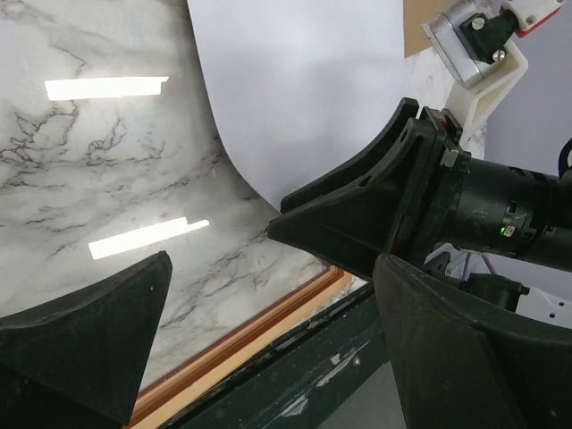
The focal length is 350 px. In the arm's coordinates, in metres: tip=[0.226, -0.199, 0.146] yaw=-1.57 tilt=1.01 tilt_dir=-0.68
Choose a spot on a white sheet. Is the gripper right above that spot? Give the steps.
White sheet: pixel (305, 75)
Spot straight below the gripper: (145, 225)
Gap right in the picture ~ 0.154 m
Gap up in the picture ~ 0.123 m
Picture right, in the arm's axes = (cos(yaw), sin(yaw)) = (cos(-1.57), sin(-1.57)) = (0.001, -1.000)
Picture up, in the arm's axes = (-sin(yaw), cos(yaw)) = (1.000, 0.001)
Move = gap right * picture right + gap up * picture up = 0.154 * (0.001, -1.000) + 0.123 * (1.000, 0.001) = (0.123, -0.154) m
Target = tip + move = (0.226, -0.199) + (0.123, -0.154) = (0.349, -0.353) m
Distance to move = sqrt(0.123**2 + (-0.154)**2) = 0.197 m
Lined up (within 0.02 m)? 0.197 >= 0.02, so no
